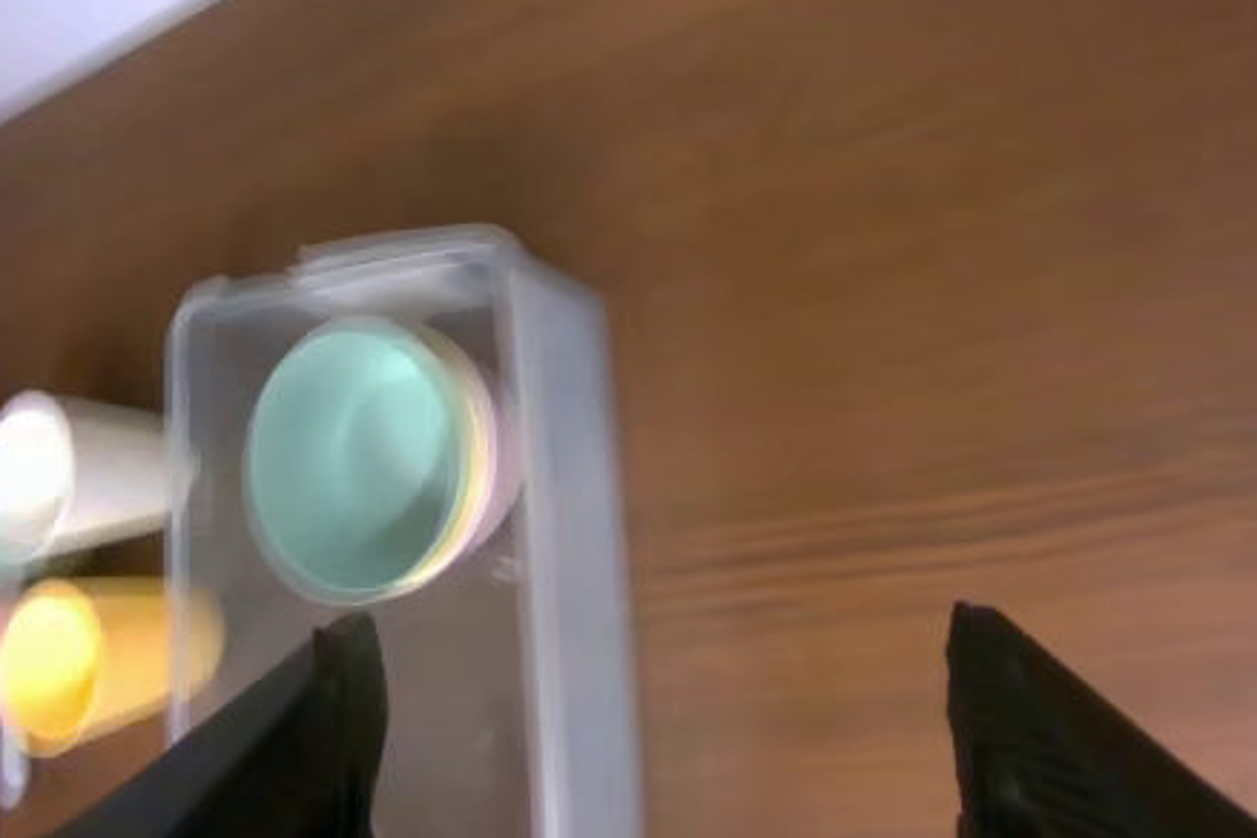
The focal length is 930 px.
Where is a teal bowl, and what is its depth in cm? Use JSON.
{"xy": [354, 454], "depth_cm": 46.0}
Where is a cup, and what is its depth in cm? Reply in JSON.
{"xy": [87, 644], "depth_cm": 47.4}
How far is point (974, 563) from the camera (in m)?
0.365
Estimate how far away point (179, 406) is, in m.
0.425
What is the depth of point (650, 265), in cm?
44.1
